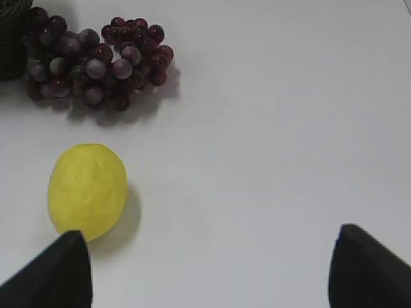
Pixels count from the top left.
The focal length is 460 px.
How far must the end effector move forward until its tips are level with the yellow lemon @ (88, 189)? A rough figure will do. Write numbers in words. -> Twenty centimetres.
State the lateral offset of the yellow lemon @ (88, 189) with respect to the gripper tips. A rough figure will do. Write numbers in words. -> Nine centimetres to the left.
